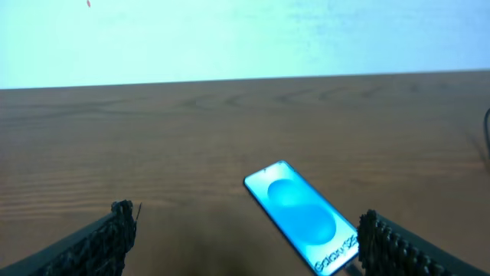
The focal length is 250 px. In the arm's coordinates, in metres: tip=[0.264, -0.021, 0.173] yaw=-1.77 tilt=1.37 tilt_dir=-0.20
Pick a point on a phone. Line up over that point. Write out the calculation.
Phone: at (320, 234)
Going straight down, the gripper lands: below the image
Error right in the image ≈ 0.088 m
Error up in the image ≈ 0.103 m
Image right, in the arm's axes = (cos(yaw), sin(yaw)) = (cos(-1.77), sin(-1.77)) = (-0.198, -0.980)
Image up, in the arm's axes = (-sin(yaw), cos(yaw)) = (0.980, -0.198)
Move = error right × image right + error up × image up = 0.088 × (-0.198, -0.980) + 0.103 × (0.980, -0.198) = (0.084, -0.107) m
Target = tip + move = (0.264, -0.021) + (0.084, -0.107) = (0.348, -0.128) m
Length of the move = √(0.084² + (-0.107)²) = 0.136 m
Already lined up (within 0.02 m)? 0.136 ≥ 0.02, so no
